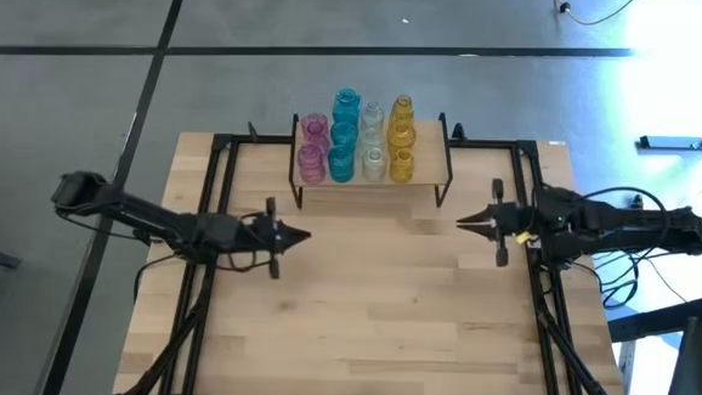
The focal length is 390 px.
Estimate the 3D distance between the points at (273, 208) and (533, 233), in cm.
55.8
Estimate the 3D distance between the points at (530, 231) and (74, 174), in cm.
92.1
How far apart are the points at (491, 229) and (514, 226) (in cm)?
6.5
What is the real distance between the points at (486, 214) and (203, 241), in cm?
59.1
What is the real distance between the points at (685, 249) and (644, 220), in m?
0.146
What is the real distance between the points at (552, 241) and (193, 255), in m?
0.860
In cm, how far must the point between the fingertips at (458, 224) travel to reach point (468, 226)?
2.4
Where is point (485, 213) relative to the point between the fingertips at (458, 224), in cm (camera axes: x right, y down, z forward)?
4.9, -2.4, -2.9
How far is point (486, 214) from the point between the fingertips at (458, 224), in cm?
6.4
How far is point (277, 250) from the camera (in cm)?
86.1
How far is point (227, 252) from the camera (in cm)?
84.6
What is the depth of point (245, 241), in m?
0.837
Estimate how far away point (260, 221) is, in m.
0.803
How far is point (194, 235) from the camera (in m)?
0.823
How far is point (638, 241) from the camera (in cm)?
84.2
